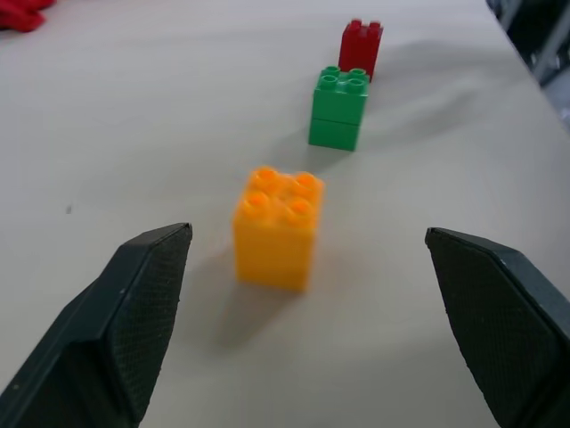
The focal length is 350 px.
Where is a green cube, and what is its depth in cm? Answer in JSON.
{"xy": [341, 93], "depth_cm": 20.6}
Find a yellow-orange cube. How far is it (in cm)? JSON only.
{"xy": [276, 218], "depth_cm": 13.2}
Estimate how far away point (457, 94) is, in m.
0.284
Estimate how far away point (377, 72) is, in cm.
31.1
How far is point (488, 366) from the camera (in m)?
0.072
